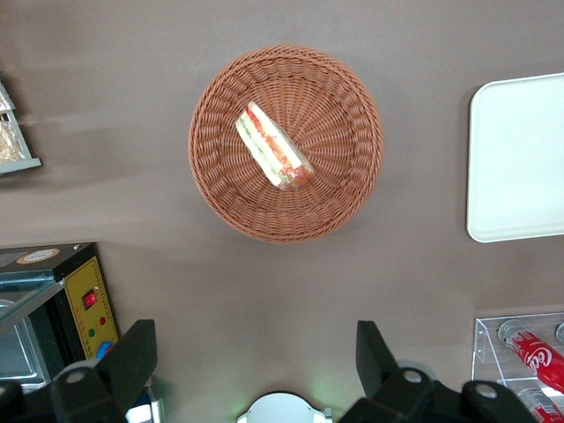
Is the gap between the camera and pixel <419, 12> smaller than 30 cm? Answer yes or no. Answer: No
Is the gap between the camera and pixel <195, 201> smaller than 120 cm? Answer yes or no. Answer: Yes
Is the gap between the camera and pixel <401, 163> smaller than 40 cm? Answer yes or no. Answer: No
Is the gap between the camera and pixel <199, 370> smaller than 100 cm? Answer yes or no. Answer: Yes
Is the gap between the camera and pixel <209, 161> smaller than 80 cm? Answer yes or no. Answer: Yes
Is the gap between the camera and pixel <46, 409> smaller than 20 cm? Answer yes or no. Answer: Yes
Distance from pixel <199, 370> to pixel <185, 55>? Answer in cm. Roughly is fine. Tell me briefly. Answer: 60 cm or so.
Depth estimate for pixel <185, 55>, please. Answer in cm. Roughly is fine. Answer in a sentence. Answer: It's about 53 cm away.
